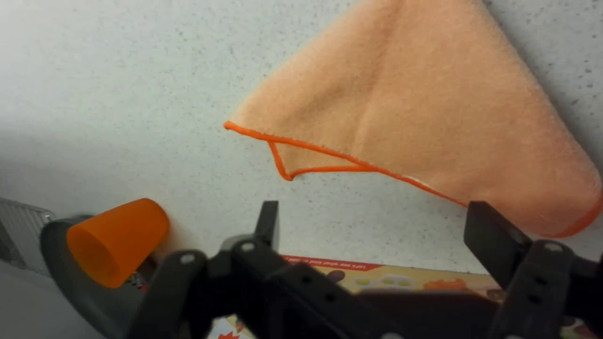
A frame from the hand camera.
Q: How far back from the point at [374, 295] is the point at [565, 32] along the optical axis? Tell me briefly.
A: About 3.4 inches further away.
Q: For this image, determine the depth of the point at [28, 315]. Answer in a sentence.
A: The depth is 25.1 inches.
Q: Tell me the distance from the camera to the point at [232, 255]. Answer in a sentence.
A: It's roughly 4.4 inches from the lens.
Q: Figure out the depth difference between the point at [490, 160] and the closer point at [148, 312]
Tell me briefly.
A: Close to 5.2 inches.
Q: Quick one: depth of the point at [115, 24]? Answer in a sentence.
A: I'd estimate 12.2 inches.
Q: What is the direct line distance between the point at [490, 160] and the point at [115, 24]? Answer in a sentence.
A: My estimate is 12.8 inches.
